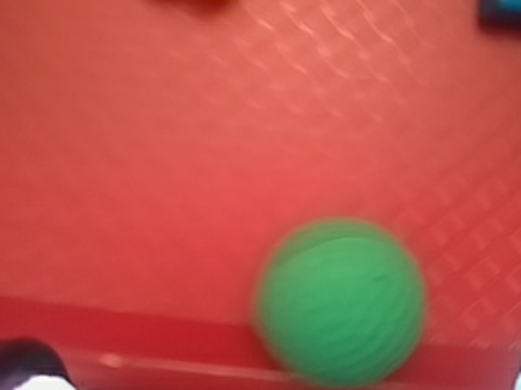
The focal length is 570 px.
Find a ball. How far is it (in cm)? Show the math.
Pixel: (343, 304)
Edge pixels: (257, 304), (425, 304)
Apparent span = 425 − 257 = 168 px
Real span ≈ 4.3 cm
Distance = focal length × real span / apparent span = 570 × 4.3 / 168 = 14.6 cm
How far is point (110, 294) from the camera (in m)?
0.164
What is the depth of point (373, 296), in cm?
13.7
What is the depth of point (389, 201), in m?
0.170
